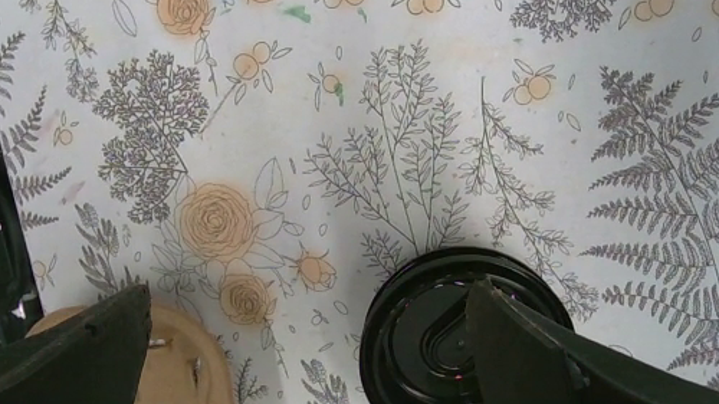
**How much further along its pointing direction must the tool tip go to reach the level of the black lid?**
Roughly 2.9 cm.

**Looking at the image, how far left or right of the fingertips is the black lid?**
Right 5.0 cm.

